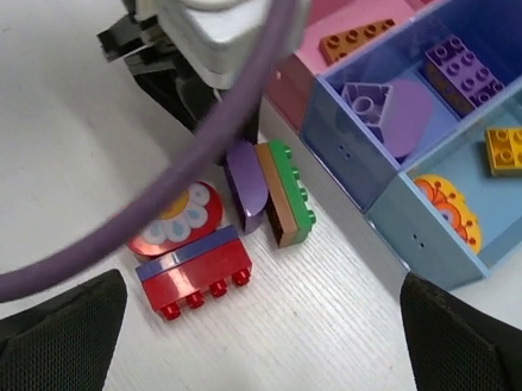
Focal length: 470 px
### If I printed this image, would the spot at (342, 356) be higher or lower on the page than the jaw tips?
lower

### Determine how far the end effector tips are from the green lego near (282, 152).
16.9 cm

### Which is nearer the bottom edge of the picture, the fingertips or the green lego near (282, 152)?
the fingertips

